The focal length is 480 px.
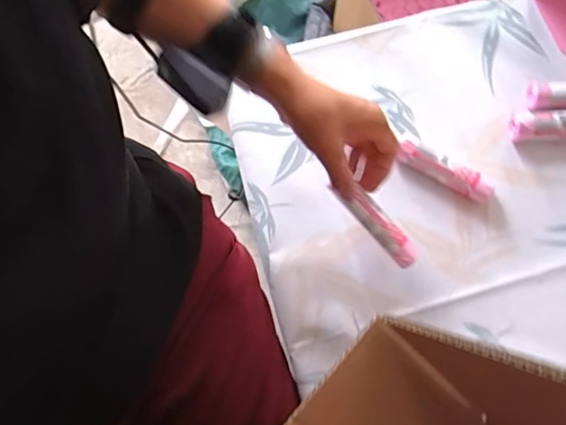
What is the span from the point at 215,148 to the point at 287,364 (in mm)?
676

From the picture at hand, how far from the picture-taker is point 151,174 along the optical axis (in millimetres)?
444

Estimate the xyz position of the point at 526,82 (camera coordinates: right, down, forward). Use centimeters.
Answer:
(30.1, -16.1, 59.6)

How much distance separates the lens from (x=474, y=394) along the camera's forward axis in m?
0.404

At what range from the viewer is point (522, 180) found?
1.884 ft

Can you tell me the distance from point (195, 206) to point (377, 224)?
0.179 metres

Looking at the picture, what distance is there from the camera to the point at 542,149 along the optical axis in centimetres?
58.0

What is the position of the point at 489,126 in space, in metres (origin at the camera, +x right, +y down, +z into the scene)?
(0.252, -0.105, 0.590)

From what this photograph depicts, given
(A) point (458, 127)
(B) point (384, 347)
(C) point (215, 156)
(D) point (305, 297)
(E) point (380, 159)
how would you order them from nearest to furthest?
(B) point (384, 347)
(E) point (380, 159)
(D) point (305, 297)
(A) point (458, 127)
(C) point (215, 156)

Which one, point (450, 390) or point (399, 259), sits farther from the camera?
point (399, 259)

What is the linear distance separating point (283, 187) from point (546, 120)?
0.318 meters

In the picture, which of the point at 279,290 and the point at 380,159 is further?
the point at 279,290

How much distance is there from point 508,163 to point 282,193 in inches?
10.77

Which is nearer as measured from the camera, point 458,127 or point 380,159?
point 380,159

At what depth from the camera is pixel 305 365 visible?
511 millimetres

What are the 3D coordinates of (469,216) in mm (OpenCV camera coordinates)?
(214, 4, 555)

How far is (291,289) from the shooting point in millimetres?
539

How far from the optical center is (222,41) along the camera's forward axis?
41.6cm

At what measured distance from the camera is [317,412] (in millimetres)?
375

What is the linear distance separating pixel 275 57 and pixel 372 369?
0.272m

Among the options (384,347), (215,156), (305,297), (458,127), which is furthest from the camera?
(215,156)

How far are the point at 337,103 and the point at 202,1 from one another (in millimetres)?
143

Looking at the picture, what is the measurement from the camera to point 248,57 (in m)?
0.411
